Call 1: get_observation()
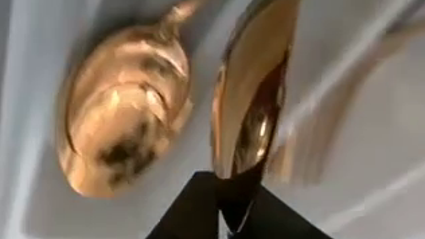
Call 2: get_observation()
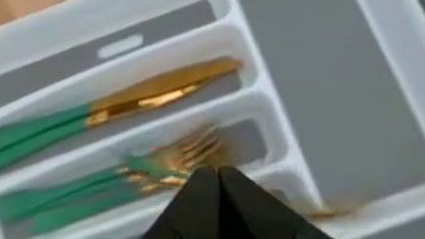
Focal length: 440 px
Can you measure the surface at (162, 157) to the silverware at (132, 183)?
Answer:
3.2cm.
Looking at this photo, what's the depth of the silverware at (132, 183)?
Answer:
35.3cm.
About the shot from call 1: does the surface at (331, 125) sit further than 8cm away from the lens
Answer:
Yes.
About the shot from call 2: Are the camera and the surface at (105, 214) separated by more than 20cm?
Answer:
Yes.
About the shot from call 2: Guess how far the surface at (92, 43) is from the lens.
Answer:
38.6cm.
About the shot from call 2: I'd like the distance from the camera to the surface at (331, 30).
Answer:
38.3cm.
